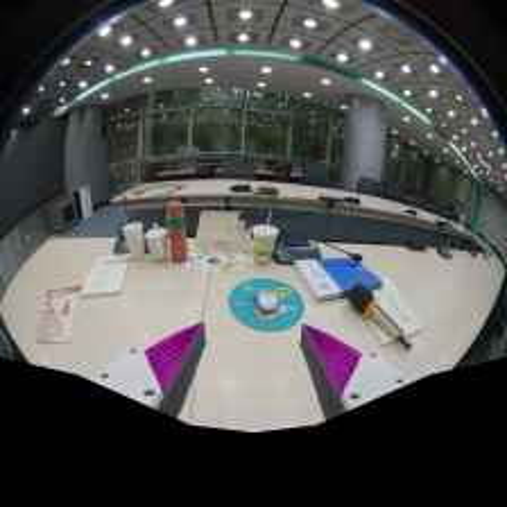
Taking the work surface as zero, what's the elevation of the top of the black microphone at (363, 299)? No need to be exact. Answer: 7 cm.
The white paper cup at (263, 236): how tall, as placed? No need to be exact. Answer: 14 cm.
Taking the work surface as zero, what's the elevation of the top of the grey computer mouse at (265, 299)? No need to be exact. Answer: 4 cm.
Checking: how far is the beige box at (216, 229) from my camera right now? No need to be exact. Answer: 82 cm.
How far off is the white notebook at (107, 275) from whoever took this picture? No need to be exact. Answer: 57 cm.
